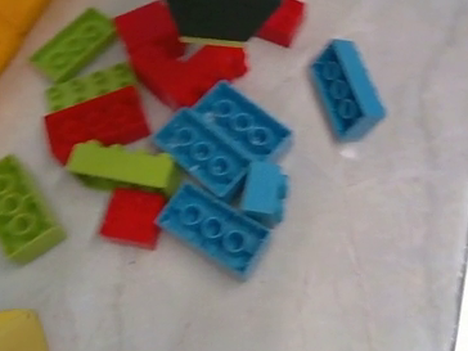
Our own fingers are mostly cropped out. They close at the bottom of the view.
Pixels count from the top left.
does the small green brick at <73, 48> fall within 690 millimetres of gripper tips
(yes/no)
yes
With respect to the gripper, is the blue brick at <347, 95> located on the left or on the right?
right
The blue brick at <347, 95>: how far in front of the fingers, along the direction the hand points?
252 millimetres
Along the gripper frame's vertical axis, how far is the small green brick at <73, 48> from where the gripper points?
27 millimetres down
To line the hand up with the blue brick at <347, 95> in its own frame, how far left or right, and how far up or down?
36 millimetres right, 47 millimetres down
